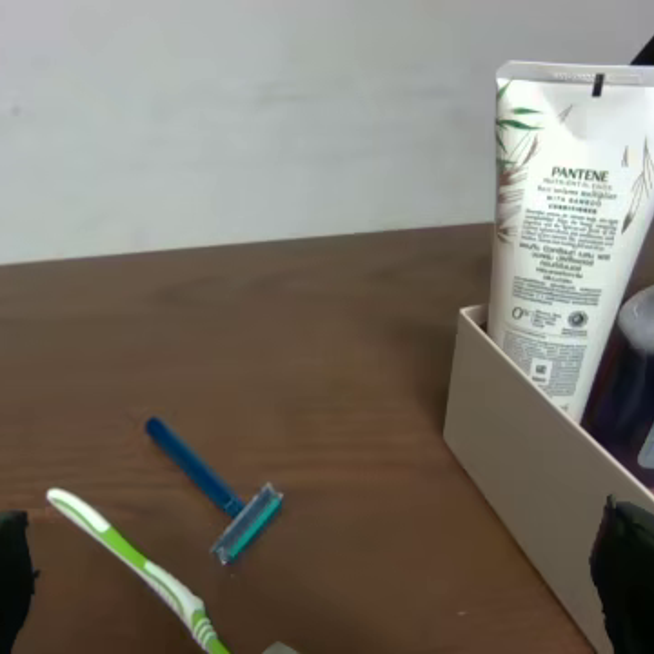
The white Pantene tube seen at column 593, row 126 and the toothbrush seen at column 71, row 507 differ in distance from the gripper's fingertips, and the closer object is the white Pantene tube.
Along the image's vertical axis, the blue razor seen at column 249, row 515 is displaced from the white Pantene tube seen at column 593, row 126 in this direction: down.
The blue razor seen at column 249, row 515 is out of line with the gripper, and to fix that it must be moved in the image to the right.
